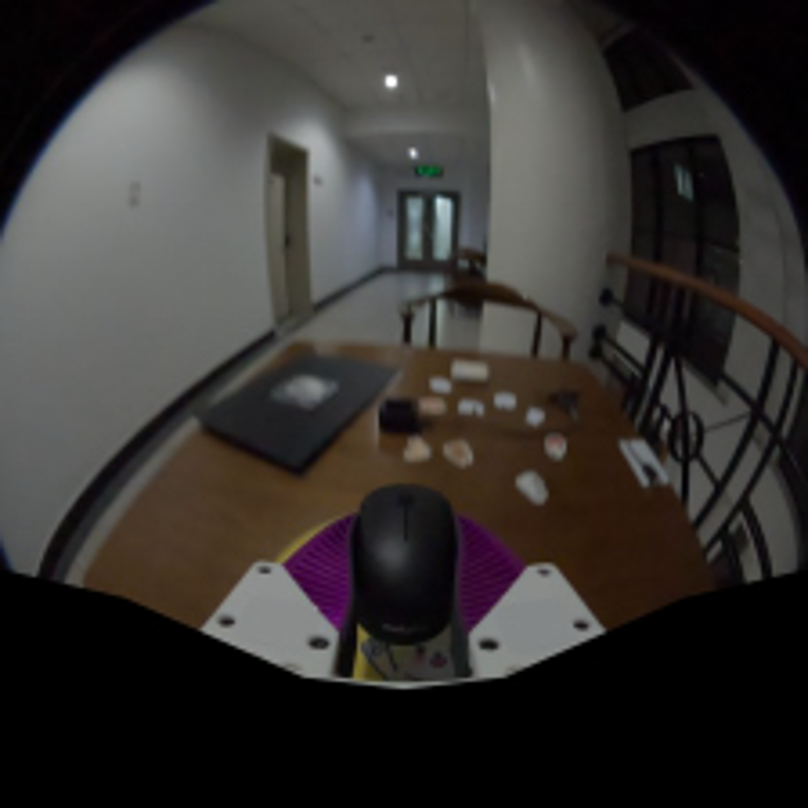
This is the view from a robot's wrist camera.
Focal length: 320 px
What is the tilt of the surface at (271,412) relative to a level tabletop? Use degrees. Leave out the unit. 2
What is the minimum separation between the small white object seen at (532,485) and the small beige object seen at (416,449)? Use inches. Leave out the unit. 4.2
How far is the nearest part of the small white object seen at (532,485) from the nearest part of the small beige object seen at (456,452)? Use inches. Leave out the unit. 2.3
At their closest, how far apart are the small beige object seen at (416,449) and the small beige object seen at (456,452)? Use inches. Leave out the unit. 0.8
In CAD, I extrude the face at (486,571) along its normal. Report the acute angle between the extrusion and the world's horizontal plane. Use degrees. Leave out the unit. 64
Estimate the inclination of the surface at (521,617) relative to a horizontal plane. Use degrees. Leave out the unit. 25
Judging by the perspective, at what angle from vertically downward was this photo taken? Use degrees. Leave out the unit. 59
